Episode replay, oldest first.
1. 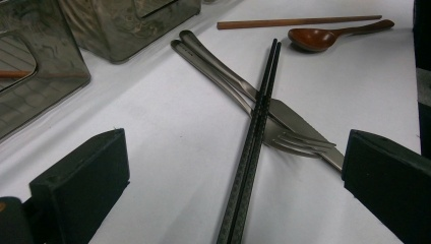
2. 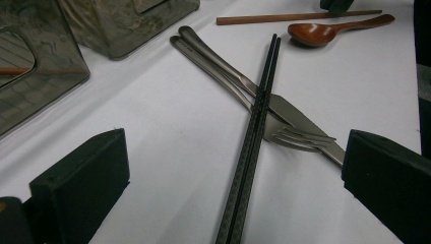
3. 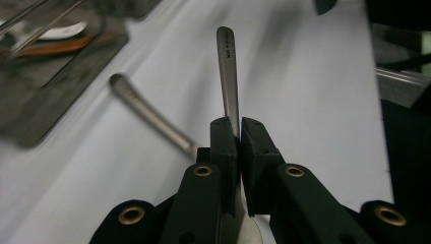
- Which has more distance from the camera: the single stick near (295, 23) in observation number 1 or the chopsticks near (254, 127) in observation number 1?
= single stick
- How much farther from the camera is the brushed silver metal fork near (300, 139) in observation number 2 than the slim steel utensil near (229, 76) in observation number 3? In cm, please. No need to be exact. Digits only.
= 3
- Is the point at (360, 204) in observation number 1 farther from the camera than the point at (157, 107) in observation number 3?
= No.
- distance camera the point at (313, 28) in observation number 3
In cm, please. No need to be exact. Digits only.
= 27
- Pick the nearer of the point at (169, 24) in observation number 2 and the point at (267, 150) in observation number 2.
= point at (267, 150) in observation number 2
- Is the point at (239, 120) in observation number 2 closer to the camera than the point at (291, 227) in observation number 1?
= No.
